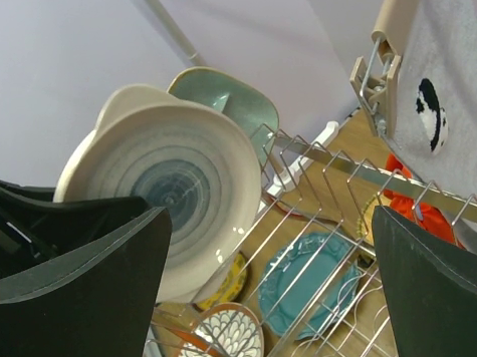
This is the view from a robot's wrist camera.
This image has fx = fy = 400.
With sorted(objs, key=lambda o: o.x), would the white plate near column 160, row 147 appear after or before a detection at the image's centre column?
Before.
The orange-red cloth near column 435, row 223 sits toward which compass direction, east or west, if this photo was taken with the camera level and looking south?
West.
